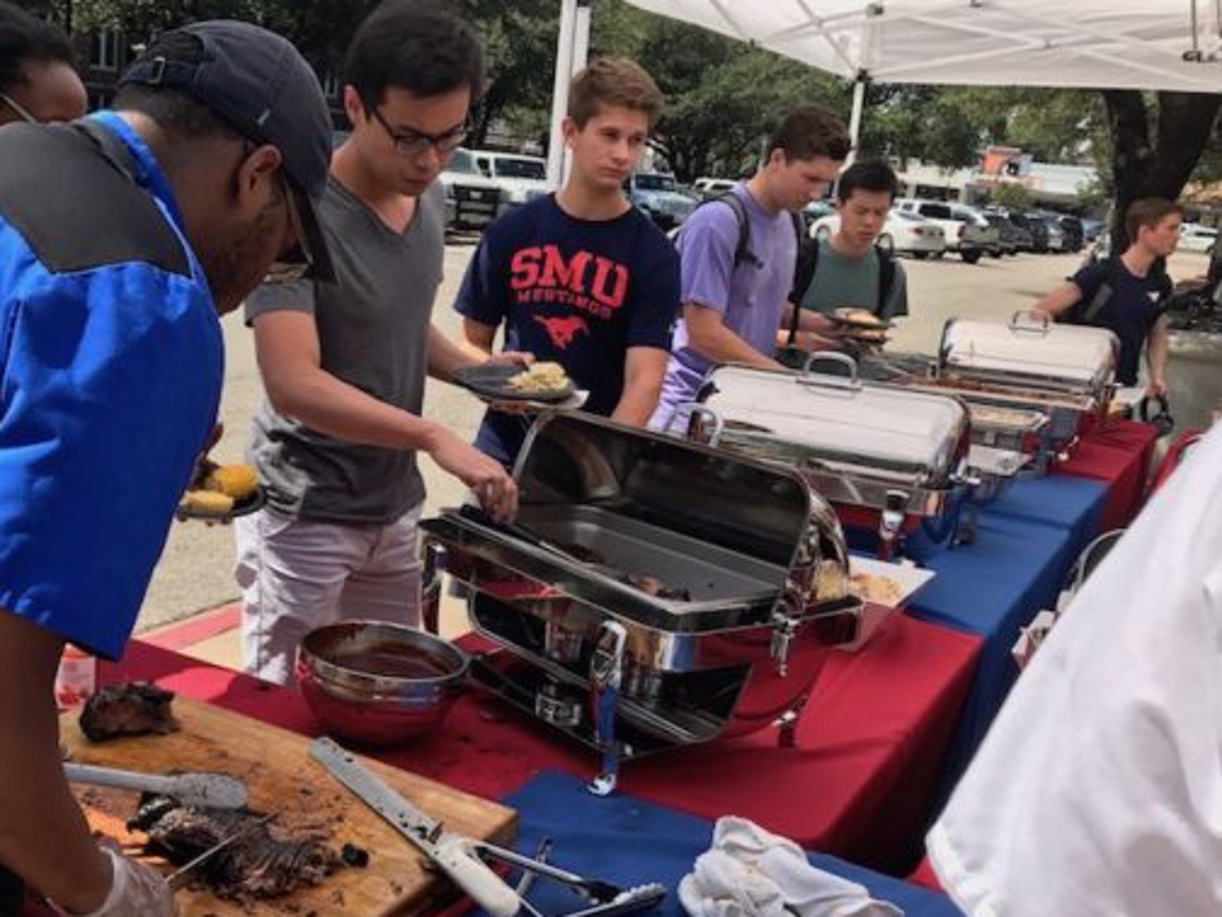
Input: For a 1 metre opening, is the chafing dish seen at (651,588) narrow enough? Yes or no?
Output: yes
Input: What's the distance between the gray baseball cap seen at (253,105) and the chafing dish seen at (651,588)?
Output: 0.94 metres
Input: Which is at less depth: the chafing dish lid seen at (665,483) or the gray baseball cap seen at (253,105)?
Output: the gray baseball cap
